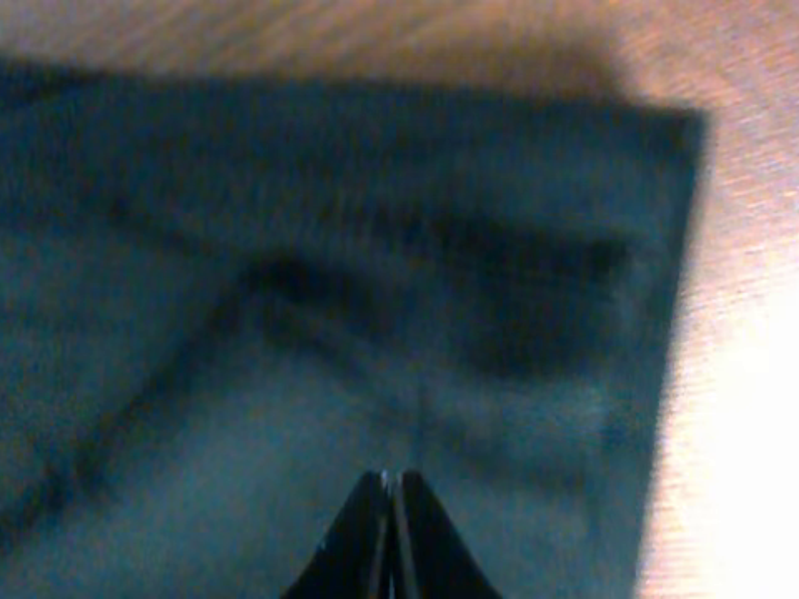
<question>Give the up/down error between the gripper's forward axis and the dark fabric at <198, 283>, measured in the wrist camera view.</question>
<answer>Should be 0.5 in up.</answer>
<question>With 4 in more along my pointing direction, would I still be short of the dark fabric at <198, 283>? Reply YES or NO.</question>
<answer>NO</answer>
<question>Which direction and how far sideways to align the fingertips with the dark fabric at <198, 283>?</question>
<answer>2.1 in left to line up with the dark fabric at <198, 283>.</answer>
